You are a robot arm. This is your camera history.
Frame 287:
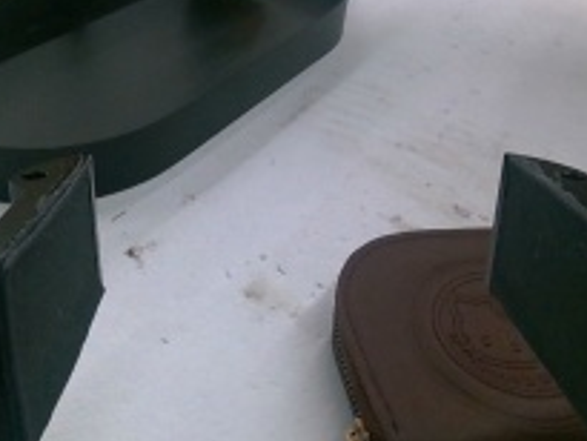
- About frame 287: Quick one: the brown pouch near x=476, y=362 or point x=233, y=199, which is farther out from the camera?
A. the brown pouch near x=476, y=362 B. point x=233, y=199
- B
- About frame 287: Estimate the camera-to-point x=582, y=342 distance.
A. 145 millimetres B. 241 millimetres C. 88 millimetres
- C
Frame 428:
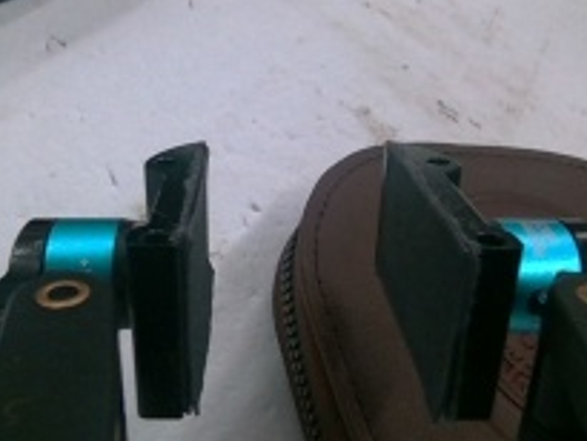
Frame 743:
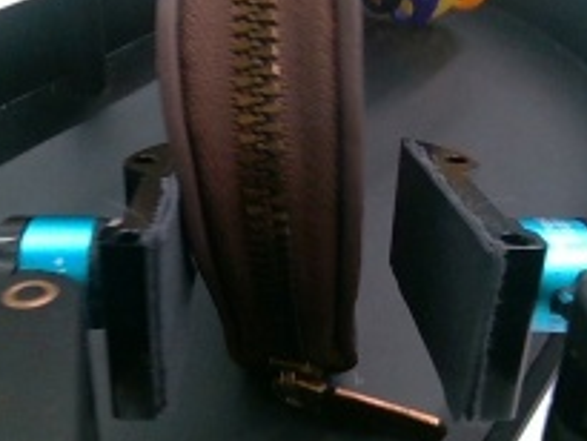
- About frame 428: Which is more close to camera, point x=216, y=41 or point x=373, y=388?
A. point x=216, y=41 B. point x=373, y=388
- B
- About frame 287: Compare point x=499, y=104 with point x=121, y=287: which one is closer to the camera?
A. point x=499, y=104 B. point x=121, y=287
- B
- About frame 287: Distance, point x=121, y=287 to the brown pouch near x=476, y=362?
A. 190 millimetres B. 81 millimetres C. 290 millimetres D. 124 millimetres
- D
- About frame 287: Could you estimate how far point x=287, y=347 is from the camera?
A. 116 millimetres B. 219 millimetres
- B
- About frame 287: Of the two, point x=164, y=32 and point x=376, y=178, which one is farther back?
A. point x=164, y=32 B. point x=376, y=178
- A
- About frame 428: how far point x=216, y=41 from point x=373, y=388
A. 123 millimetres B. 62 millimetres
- A
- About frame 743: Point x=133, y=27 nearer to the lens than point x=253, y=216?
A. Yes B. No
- B
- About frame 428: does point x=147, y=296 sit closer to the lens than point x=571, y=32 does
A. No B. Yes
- B
